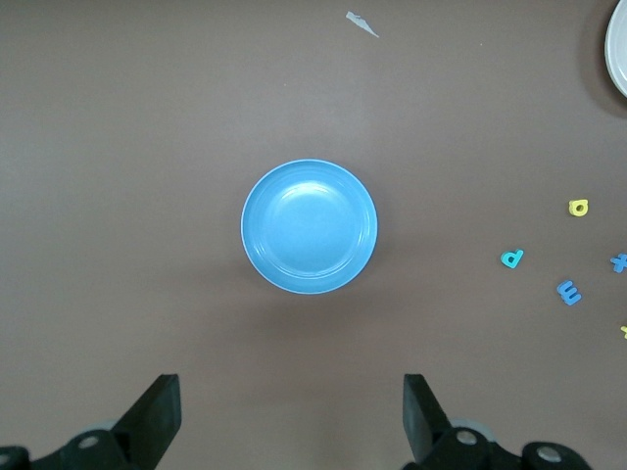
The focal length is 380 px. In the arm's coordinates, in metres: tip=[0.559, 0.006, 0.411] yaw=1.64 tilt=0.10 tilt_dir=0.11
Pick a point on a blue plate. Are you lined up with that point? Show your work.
Blue plate: at (308, 214)
Spot straight below the gripper: (308, 229)
Gap right in the image: about -0.001 m
Gap up in the image: about 0.021 m
Image right, in the arm's axes = (cos(yaw), sin(yaw)) = (cos(1.64), sin(1.64)) = (-0.069, 0.998)
Image up, in the arm's axes = (-sin(yaw), cos(yaw)) = (-0.998, -0.069)
Move = gap right * image right + gap up * image up = -0.001 * (-0.069, 0.998) + 0.021 * (-0.998, -0.069) = (-0.021, -0.002) m
New position = tip + move = (0.559, 0.006) + (-0.021, -0.002) = (0.538, 0.004) m
Distance to move = sqrt((-0.021)^2 + (-0.002)^2) = 0.021 m
Lined up (within 0.02 m)? 0.021 >= 0.02, so no
